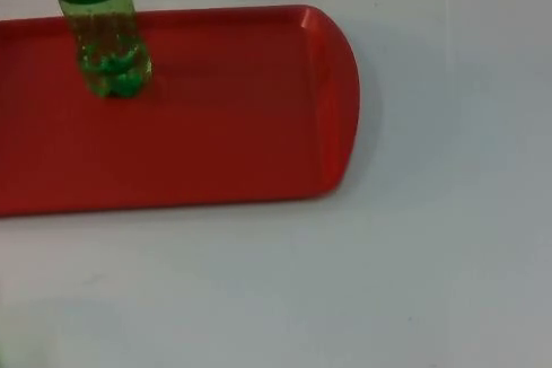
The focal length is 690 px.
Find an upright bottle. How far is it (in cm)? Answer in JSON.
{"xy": [97, 23], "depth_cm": 56.1}
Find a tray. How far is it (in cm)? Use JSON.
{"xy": [220, 124], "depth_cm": 58.9}
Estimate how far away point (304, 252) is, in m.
0.50
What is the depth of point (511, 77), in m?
0.62
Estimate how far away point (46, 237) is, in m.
0.52
